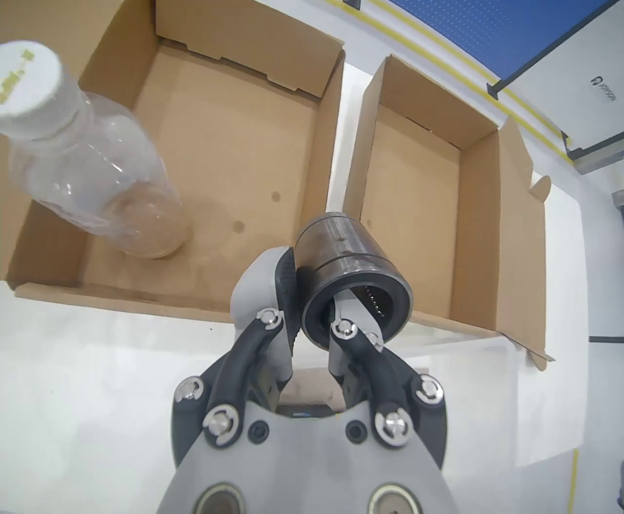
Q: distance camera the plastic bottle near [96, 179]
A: 9.8 cm
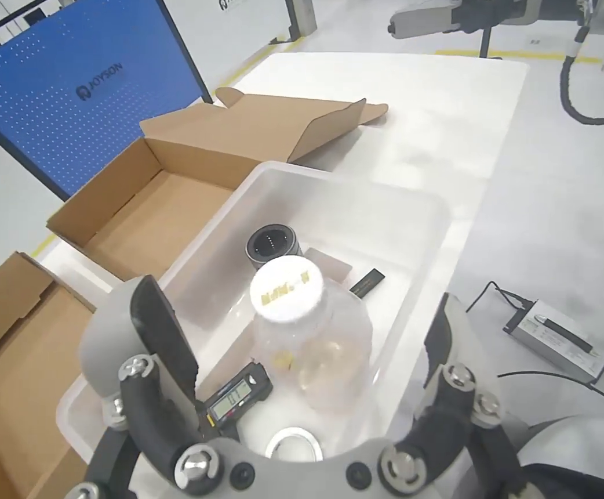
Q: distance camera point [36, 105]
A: 165.7 cm
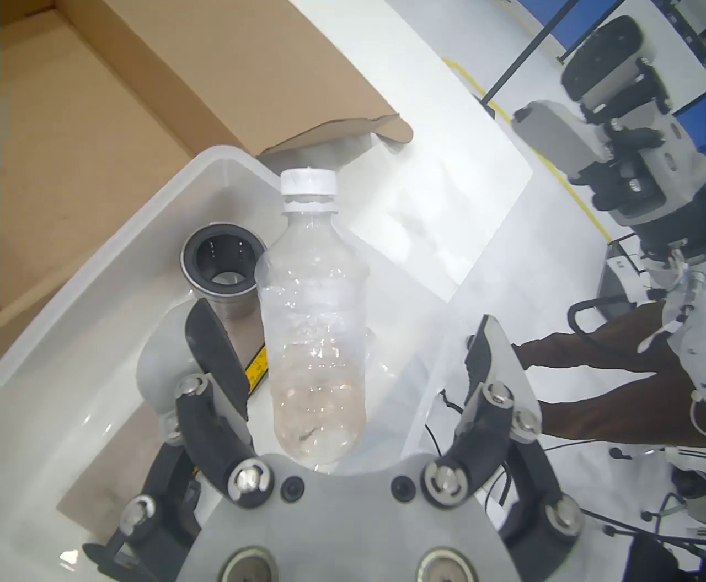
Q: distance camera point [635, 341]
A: 68.0 cm
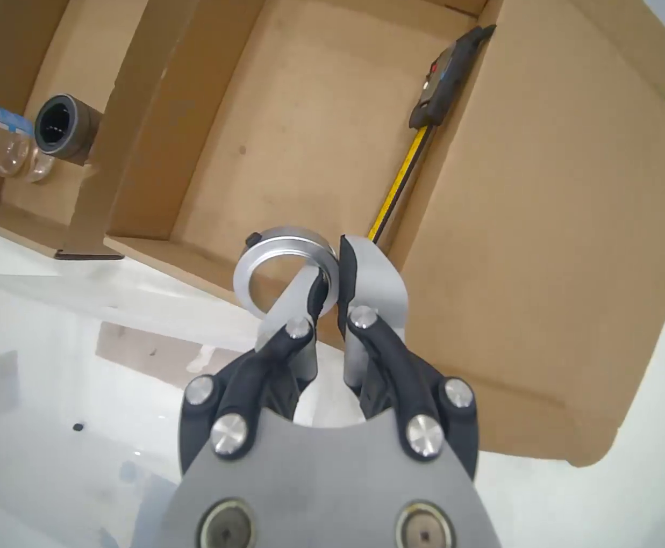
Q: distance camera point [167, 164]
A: 21.1 cm
